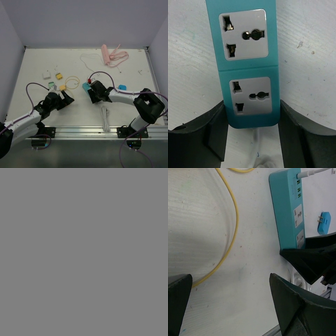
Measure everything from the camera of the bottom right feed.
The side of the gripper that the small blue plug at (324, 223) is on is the right.
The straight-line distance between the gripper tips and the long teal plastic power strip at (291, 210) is 15 cm.
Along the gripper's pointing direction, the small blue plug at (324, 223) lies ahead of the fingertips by 25 cm.
